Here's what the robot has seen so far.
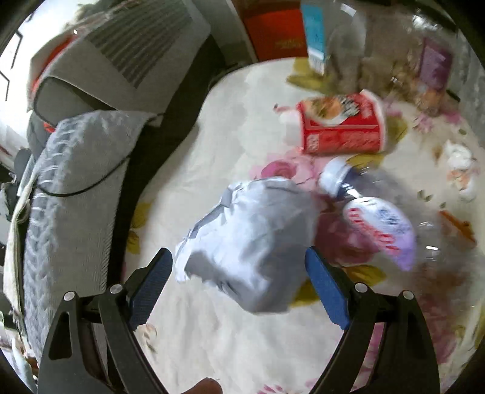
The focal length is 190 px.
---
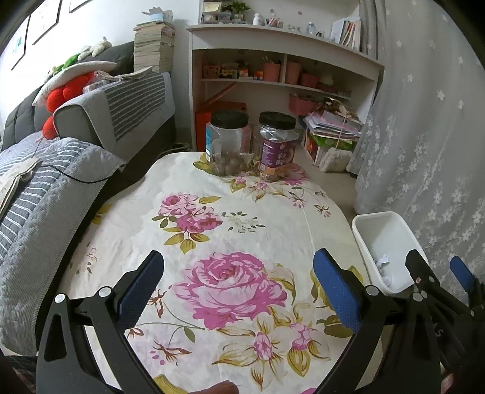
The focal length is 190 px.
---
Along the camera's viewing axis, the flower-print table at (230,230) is 364 millimeters out.
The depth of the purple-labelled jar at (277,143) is 419 millimeters.
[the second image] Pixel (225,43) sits 606 millimeters from the camera.
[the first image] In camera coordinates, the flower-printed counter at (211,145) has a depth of 235 millimeters.
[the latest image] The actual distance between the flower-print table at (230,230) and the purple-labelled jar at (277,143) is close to 229 millimeters.
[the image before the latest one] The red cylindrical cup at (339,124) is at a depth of 133 millimeters.
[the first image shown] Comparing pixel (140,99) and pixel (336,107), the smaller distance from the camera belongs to pixel (336,107).
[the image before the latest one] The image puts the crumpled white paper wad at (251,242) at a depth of 100 millimeters.
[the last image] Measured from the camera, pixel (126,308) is 61 millimeters away.
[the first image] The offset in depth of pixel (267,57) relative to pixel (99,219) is 360 millimeters.
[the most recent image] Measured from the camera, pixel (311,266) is 307 millimeters away.
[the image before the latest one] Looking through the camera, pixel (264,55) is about 550 millimeters away.
